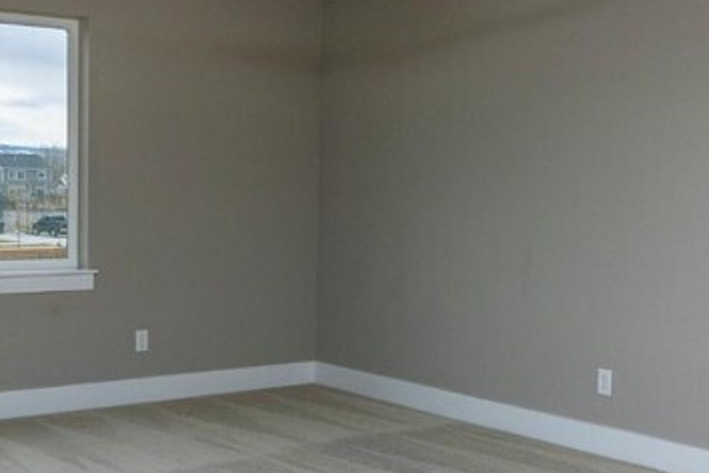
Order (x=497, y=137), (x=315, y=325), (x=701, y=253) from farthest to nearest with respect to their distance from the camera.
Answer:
(x=315, y=325) → (x=497, y=137) → (x=701, y=253)

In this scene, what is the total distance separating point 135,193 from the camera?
5.82 m

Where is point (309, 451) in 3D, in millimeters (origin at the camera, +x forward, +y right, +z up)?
(4939, -207, -983)

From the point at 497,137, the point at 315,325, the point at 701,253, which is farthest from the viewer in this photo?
the point at 315,325

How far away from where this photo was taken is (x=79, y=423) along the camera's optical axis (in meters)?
5.34

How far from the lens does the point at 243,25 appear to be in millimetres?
6200

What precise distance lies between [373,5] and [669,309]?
8.19 ft

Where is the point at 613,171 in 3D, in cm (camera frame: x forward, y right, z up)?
(497, 117, 29)

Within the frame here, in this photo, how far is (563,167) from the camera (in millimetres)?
5186

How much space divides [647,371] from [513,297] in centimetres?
81

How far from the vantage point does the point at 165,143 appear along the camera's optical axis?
593 centimetres

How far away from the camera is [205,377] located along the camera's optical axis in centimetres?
612

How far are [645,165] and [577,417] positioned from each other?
4.01ft

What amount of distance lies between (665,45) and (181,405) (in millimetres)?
3065

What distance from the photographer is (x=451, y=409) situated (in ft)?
18.7

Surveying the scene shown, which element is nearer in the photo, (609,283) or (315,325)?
(609,283)

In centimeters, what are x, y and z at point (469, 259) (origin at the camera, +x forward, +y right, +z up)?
(565, 59, -12)

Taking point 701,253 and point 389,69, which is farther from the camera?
point 389,69

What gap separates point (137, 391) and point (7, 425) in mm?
814

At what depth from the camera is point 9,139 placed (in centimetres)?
554

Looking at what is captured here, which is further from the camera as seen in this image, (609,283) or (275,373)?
(275,373)

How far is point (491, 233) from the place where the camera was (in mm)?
5533

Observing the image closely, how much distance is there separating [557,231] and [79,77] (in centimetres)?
260
